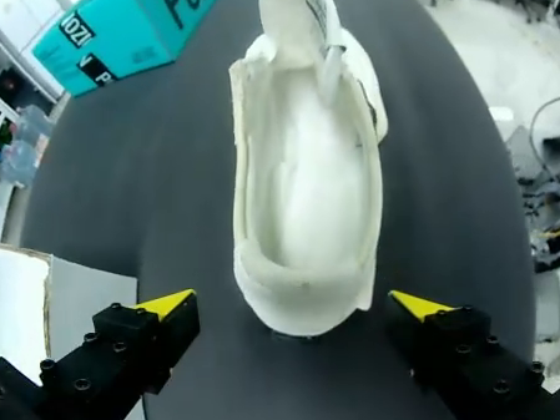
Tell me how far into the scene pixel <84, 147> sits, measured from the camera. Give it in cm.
31.1
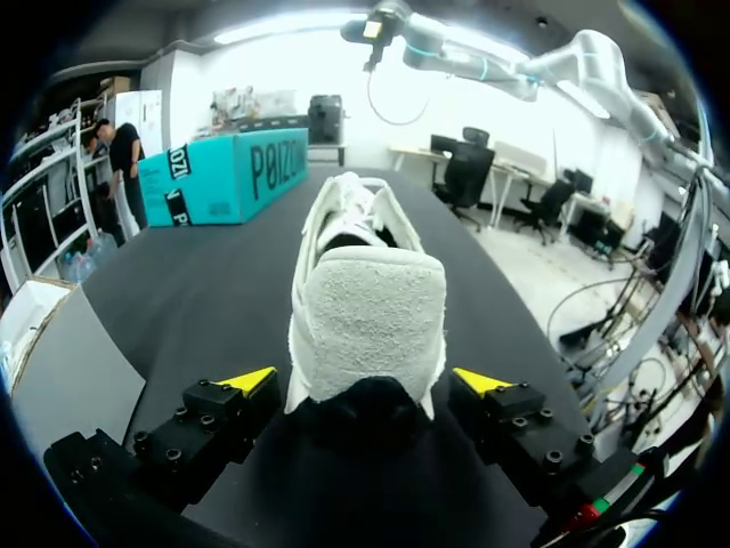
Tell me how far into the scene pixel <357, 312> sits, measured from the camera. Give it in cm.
7.1
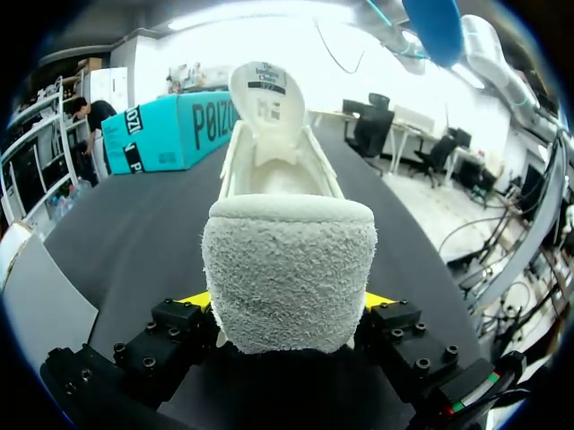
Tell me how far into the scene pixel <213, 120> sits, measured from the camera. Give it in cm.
40.1
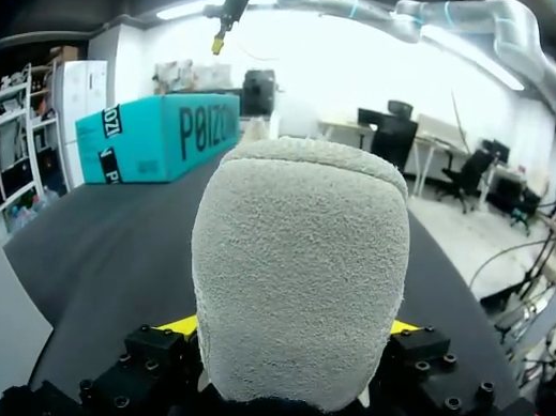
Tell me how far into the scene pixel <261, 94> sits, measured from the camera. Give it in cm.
246.4
